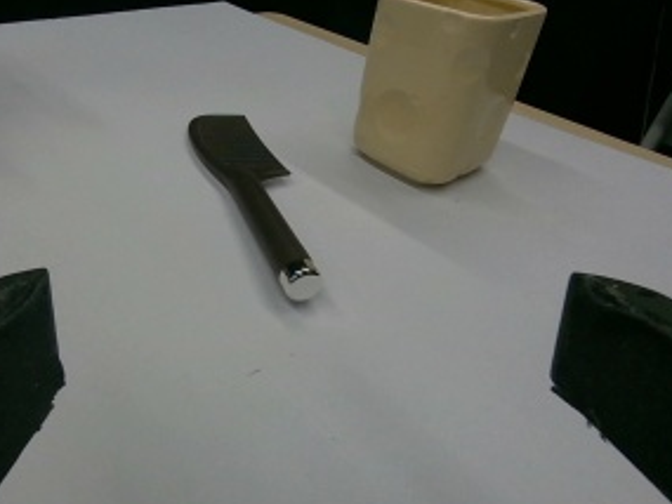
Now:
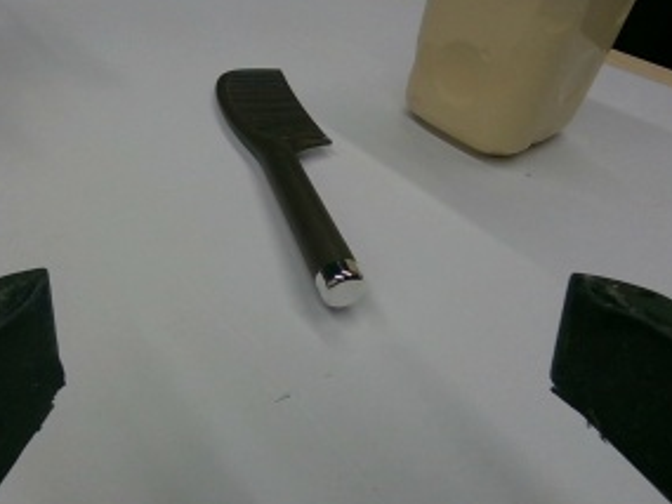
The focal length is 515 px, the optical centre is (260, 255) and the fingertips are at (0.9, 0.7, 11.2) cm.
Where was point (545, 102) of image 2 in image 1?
[465, 139]
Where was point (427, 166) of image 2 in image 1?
[373, 193]
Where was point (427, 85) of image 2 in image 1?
[370, 127]
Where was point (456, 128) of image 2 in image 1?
[395, 162]
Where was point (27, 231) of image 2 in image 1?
[20, 245]
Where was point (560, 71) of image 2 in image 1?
[474, 114]
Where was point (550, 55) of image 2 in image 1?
[465, 100]
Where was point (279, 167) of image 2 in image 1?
[245, 191]
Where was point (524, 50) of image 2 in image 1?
[444, 96]
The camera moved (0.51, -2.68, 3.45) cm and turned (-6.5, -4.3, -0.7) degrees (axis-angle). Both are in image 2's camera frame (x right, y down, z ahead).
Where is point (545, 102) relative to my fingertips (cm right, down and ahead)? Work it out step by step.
Same point in image 1: (465, 139)
Lens distortion: small
Without the rotation = (465, 139) rotated by (6.5, 4.3, 0.7) degrees = (521, 73)
Shift in y = 73 - 102 = -29 px
Pixels from centre = 73 - 255 = -182 px
Depth = (focal length * move down - pixels from centre * move ahead) / shift = (515 * (-2.68) - (-182) * 3.45) / (-29) = (-1380.2 - (-627.9)) / (-29) = -752.3 / (-29) = 25.9 cm
Right of the camera ≈ 14.5 cm
Down from the camera ≈ -7.8 cm
Offset = (right, down, depth) - fingertips = (14.5, -7.8, 25.9) - (0.9, 0.7, 11.2) = (13.6, -8.5, 14.7) cm
Is that point where the fingertips would close? no
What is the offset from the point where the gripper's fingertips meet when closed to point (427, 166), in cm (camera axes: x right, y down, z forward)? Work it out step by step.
Same point in image 1: (373, 193)
Lens distortion: small
Without the rotation = (373, 193) rotated by (6.5, 4.3, 0.7) degrees = (418, 132)
Shift in y = 132 - 166 = -34 px
Pixels from centre = 132 - 255 = -123 px
Depth = (focal length * move down - pixels from centre * move ahead) / shift = (515 * (-2.68) - (-123) * 3.45) / (-34) = (-1380.2 - (-424.35)) / (-34) = -955.85 / (-34) = 28.1 cm
Right of the camera = (x - centre x) * depth / focal length = (427 - 260) * 28.1 / 515 = 9.1 cm
Down from the camera = (y - centre y) * depth / focal length = (166 - 255) * 28.1 / 515 = -4.9 cm
Offset = (right, down, depth) - fingertips = (9.1, -4.9, 28.1) - (0.9, 0.7, 11.2) = (8.2, -5.6, 16.9) cm
Is that point where the fingertips would close? no
